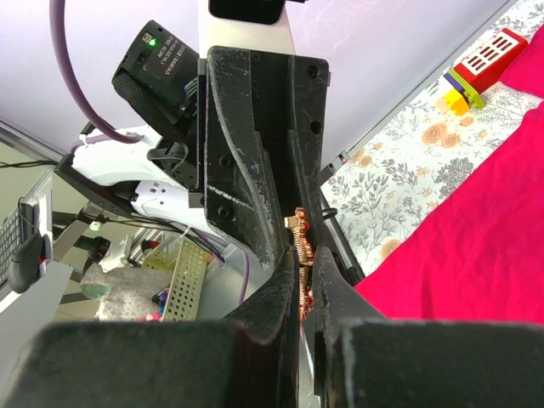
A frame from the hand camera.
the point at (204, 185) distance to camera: 23.0cm.
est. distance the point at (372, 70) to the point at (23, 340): 228.6cm.
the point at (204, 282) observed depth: 91.8cm.
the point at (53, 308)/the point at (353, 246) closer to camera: The point at (353, 246).
